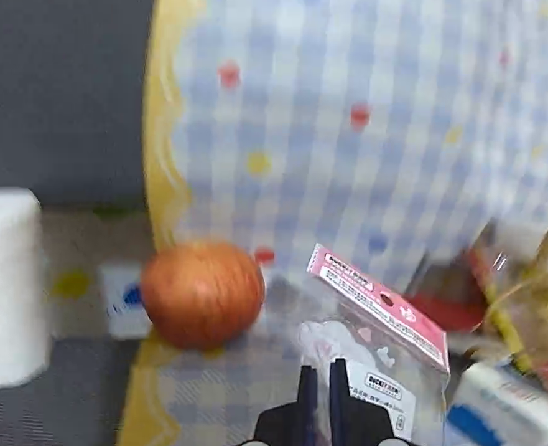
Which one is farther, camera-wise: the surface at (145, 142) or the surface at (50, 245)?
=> the surface at (50, 245)
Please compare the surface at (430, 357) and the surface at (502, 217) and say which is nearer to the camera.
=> the surface at (430, 357)
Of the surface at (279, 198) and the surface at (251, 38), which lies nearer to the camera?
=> the surface at (251, 38)
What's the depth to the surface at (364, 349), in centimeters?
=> 16.0 cm
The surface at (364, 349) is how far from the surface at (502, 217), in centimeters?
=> 21.9 cm
